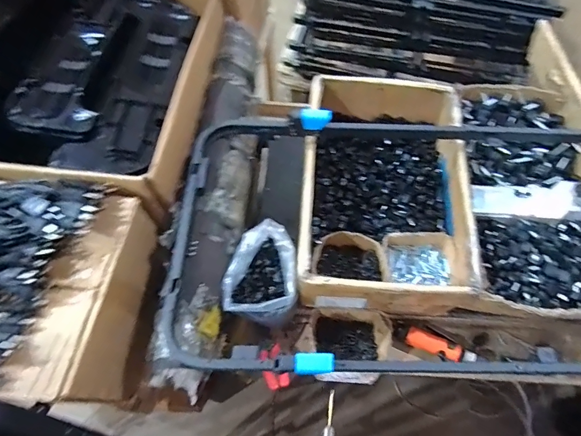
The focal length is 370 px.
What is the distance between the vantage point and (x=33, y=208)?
613 mm

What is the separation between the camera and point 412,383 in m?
1.333

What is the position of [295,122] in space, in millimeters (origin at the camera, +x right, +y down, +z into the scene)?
(12, -196, 779)

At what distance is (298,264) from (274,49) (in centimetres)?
148.0

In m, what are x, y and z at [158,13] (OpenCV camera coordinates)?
(-0.300, -0.467, 0.899)

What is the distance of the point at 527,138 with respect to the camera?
80.6cm

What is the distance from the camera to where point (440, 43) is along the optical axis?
1652 millimetres

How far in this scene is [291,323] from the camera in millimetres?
857

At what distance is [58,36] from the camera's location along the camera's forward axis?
33.06 inches

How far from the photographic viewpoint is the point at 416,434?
121.3 cm

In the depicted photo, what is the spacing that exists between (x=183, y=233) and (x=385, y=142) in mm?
579

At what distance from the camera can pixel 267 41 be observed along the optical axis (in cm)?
134.5

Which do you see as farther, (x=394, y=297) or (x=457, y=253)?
(x=457, y=253)

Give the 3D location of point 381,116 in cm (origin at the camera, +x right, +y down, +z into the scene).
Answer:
(23.7, -26.2, 96.0)

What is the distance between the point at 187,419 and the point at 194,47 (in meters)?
1.189

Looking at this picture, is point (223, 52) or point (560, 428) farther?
point (560, 428)

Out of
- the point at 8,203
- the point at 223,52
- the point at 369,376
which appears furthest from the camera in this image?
the point at 223,52

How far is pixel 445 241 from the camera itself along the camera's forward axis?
2.714 feet

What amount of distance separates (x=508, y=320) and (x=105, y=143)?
3.025ft

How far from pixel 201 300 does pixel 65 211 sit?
0.256 metres

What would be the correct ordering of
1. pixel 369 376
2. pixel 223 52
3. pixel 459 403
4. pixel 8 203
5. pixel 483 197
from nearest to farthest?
pixel 8 203
pixel 369 376
pixel 483 197
pixel 223 52
pixel 459 403

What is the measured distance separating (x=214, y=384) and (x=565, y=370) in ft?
3.685

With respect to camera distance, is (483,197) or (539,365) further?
(483,197)
